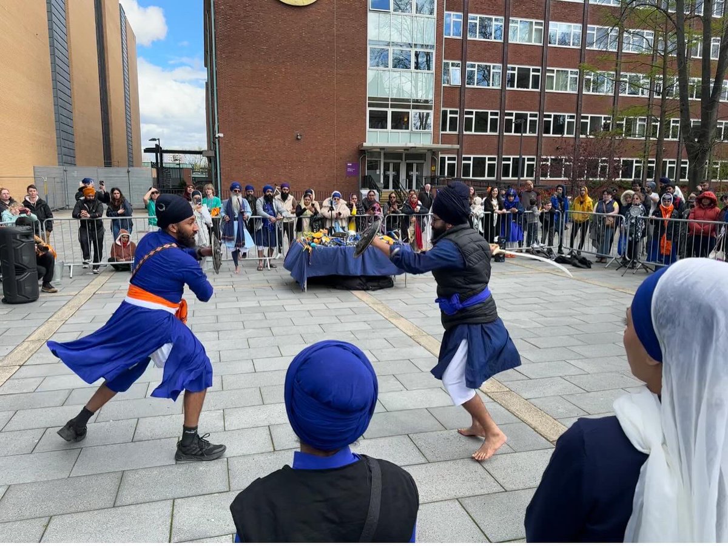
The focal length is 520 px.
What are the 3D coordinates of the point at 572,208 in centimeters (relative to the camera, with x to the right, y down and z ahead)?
(605, -185, 1506)

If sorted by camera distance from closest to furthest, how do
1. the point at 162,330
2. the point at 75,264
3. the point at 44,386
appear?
the point at 162,330 → the point at 44,386 → the point at 75,264

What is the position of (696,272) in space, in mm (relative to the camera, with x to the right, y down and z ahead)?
(711, -2, 1114)

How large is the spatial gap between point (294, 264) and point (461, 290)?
6527 millimetres

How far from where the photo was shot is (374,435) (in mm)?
4008

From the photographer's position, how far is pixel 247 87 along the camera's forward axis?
31031 mm

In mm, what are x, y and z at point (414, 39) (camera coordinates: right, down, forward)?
(3293, -15165, 33844)

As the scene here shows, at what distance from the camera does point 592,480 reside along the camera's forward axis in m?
1.23

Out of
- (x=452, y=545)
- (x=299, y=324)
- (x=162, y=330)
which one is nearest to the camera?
(x=452, y=545)

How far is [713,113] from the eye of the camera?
1529cm

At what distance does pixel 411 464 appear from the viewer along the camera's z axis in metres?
3.61

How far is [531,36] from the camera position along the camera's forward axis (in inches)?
1467

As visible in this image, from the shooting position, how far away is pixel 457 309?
3.58 m

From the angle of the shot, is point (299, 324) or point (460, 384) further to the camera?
point (299, 324)

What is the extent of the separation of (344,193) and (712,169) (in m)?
21.1

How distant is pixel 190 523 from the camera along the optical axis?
2926 mm

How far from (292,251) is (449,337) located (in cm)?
665

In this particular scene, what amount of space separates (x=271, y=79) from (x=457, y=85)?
13.1m

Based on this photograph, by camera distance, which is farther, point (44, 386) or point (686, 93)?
point (686, 93)

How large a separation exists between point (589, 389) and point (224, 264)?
968 cm

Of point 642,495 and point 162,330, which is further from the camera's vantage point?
point 162,330

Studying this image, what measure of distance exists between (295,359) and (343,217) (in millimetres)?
11722

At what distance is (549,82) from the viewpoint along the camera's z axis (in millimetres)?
38094
